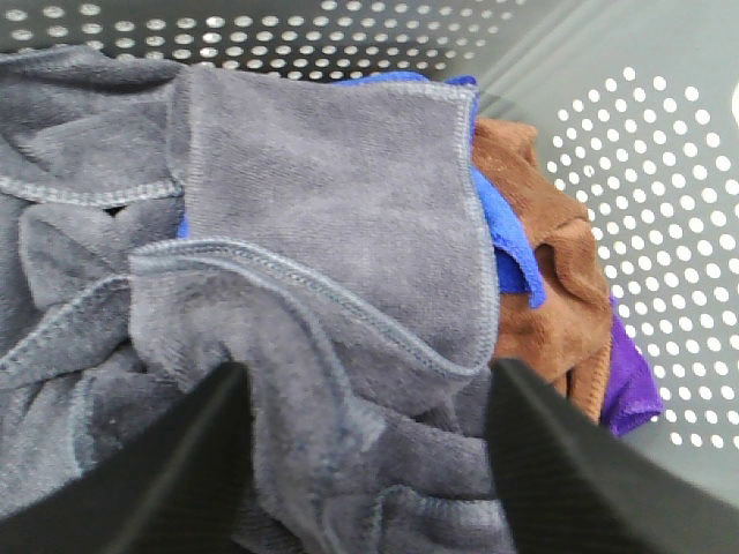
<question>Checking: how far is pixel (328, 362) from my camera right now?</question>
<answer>Along the camera's viewing axis, pixel (328, 362) is 11.2 centimeters out.</answer>
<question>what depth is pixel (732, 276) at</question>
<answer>The z-distance from the camera to pixel (732, 276) is 23.6 centimeters.</answer>
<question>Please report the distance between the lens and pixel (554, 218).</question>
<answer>Pixel (554, 218) sits 23.6 centimeters from the camera.</answer>
